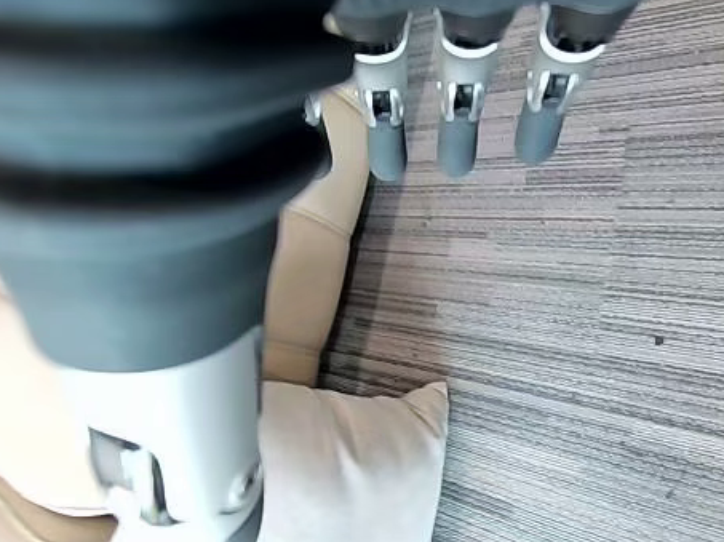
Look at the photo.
Where along the depth axis is point (274, 352), counting from the camera? Answer in cm. No need to be exact. Write numbers in words. Answer: sixty-eight centimetres
What's the extra depth of point (377, 218) beyond point (377, 483)? Answer in cm. No need to be exact. Write numbers in words. Answer: thirty-one centimetres
Point (377, 483) is how far from point (437, 506)? Answer in cm. No need to be exact. Write numbers in words. Answer: fourteen centimetres
So how far away from us is point (437, 506) in this picture? Answer in cm. No need to be exact. Write numbers in words. Answer: sixty-five centimetres
